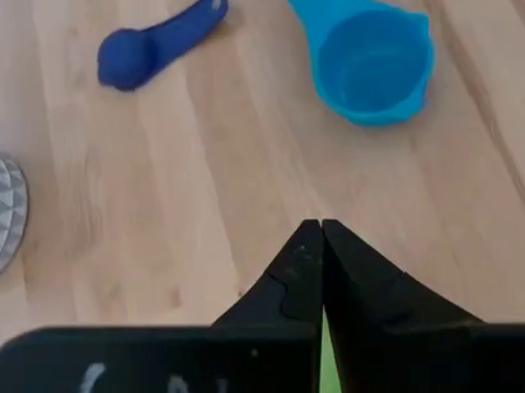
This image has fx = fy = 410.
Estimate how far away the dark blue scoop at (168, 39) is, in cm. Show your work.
Actual span ≈ 11.8 cm
Edges: (98, 72), (227, 12)
Span in the image = √((227 - 98)² + (72 - 12)²) = 142 px
Distance = focal length × actual span / span in the image = 410 × 11.8 / 142 = 34.1 cm
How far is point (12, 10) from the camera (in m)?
0.414
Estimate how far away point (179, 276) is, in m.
0.296
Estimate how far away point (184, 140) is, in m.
0.318
